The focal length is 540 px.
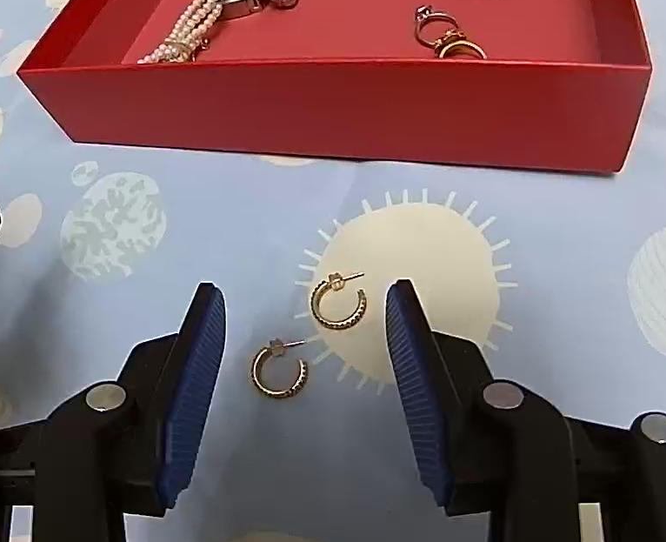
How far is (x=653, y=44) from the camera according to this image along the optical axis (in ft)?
0.607

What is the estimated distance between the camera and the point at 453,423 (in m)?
0.083

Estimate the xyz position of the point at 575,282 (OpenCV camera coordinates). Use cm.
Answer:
(7.6, 0.6, 15.7)

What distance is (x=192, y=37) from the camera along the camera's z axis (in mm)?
228

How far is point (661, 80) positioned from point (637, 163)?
0.045 m

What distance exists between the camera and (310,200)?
0.189 metres

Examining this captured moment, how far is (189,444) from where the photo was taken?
3.47 inches

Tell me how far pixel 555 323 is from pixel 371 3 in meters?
0.168

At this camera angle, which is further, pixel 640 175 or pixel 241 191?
pixel 241 191

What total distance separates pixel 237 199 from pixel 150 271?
1.66 inches

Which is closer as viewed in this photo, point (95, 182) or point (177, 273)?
point (177, 273)

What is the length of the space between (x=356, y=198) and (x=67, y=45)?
0.155m

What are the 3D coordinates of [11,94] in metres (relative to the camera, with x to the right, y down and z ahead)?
(-0.188, -0.095, 0.259)

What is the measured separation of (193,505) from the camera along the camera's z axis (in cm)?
15.0

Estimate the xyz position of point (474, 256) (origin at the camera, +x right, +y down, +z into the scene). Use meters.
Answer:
(0.045, -0.004, 0.168)

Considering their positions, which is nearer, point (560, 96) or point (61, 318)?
point (560, 96)

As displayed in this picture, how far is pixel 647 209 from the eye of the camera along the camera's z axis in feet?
0.524

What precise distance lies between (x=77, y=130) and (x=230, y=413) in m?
0.147

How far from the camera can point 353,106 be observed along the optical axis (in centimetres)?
16.3

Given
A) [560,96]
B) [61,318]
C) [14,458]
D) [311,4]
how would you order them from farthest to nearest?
[311,4] → [61,318] → [560,96] → [14,458]

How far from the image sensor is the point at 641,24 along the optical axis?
0.127 meters

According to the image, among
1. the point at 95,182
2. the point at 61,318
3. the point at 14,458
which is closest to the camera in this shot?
the point at 14,458

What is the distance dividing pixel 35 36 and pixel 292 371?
0.279 metres
